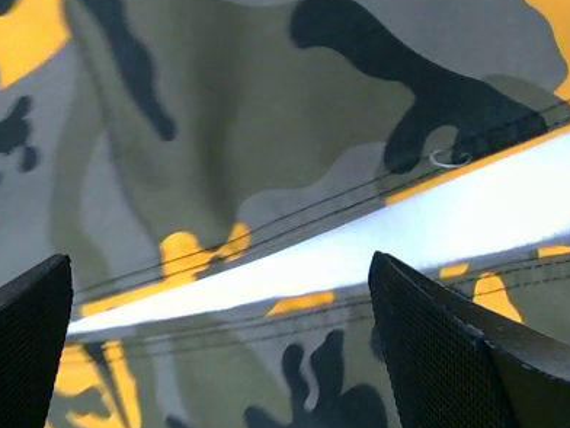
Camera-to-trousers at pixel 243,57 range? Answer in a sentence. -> Looking through the camera, the trousers at pixel 243,57 are about 24.6 centimeters away.
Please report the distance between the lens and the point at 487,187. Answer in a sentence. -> In this image, the depth of the point at 487,187 is roughly 23.2 centimeters.
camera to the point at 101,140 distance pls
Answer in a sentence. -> The distance between the lens and the point at 101,140 is 26.9 centimeters.
